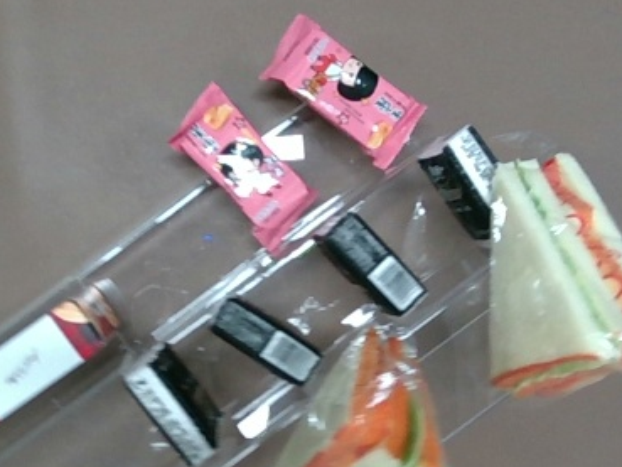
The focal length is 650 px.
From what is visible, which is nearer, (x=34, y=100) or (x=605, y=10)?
(x=34, y=100)

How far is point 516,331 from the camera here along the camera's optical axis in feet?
1.251

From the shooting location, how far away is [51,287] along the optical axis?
52.9 centimetres

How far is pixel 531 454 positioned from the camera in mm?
581

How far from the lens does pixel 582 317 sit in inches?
12.95

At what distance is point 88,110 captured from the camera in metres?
0.538

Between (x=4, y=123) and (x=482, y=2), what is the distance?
0.416m

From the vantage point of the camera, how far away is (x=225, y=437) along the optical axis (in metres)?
0.540

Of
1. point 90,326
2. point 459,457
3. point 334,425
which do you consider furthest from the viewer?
point 459,457

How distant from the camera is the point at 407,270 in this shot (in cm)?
42.6

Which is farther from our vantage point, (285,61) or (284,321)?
(284,321)

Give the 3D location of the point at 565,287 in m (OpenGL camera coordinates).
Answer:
(0.129, -0.028, -0.343)

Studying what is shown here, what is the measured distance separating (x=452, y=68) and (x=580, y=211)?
23.6 centimetres

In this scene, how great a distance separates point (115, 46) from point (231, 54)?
0.318ft

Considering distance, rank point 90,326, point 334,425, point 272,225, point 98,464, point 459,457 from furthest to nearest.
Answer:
point 459,457
point 98,464
point 272,225
point 90,326
point 334,425

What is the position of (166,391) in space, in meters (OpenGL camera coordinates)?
(-0.093, -0.101, -0.401)

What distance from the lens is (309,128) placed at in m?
0.560

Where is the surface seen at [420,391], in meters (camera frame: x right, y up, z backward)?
(0.061, -0.090, -0.366)

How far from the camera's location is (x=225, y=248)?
21.60 inches

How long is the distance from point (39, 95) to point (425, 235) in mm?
345

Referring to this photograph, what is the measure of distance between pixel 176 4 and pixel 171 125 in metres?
0.100

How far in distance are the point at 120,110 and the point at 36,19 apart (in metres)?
0.101

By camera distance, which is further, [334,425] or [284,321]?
[284,321]
